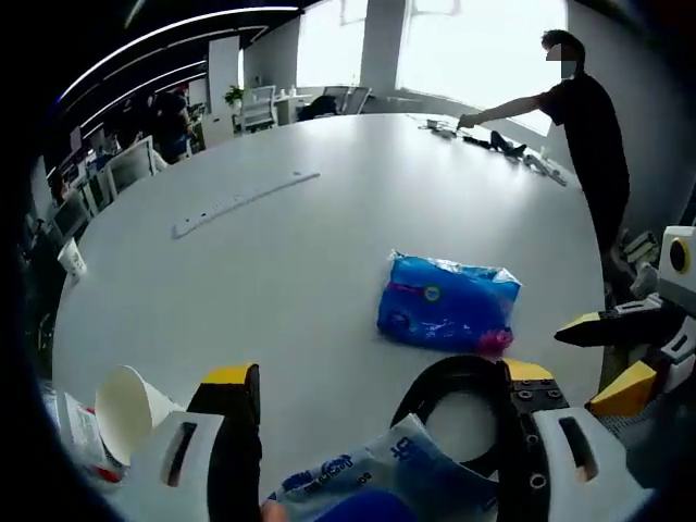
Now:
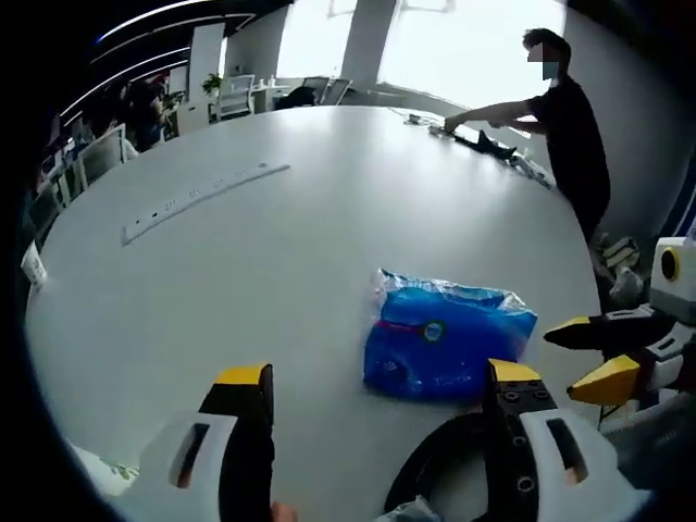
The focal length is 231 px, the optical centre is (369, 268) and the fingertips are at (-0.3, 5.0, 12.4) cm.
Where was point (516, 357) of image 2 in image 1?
[504, 319]
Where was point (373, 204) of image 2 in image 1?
[394, 203]
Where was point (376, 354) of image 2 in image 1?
[387, 308]
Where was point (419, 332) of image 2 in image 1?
[420, 293]
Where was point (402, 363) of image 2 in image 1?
[408, 316]
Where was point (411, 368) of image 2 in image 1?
[414, 319]
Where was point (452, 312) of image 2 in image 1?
[448, 279]
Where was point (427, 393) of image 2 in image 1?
[428, 340]
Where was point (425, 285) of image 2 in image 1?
[428, 259]
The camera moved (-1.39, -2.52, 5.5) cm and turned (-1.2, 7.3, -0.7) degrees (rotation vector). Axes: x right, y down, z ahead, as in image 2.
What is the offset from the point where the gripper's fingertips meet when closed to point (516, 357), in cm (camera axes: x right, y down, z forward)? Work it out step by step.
In image 1: (504, 319)
Lens distortion: too large to triangulate
Depth ≈ 14.6 cm
Right of the camera ≈ 11.6 cm
Down from the camera ≈ 7.0 cm
From the fingertips = (right, down, depth) - fingertips = (11.6, 7.0, 14.6) - (-0.3, 5.0, 12.4) = (11.9, 2.0, 2.2) cm
Would closing now pinch that exact spot? no
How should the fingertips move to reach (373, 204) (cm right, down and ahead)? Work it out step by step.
In image 1: (394, 203)
Lens distortion: too large to triangulate
Depth ≈ 29.2 cm
Right of the camera = (x - centre x) × depth / focal length = (373 - 369) × 29.2 / 231 = 0.5 cm
Down from the camera = (y - centre y) × depth / focal length = (204 - 268) × 29.2 / 231 = -8.1 cm
From the fingertips = (right, down, depth) - fingertips = (0.5, -8.1, 29.2) - (-0.3, 5.0, 12.4) = (0.8, -13.1, 16.8) cm
Would closing now pinch that exact spot? no
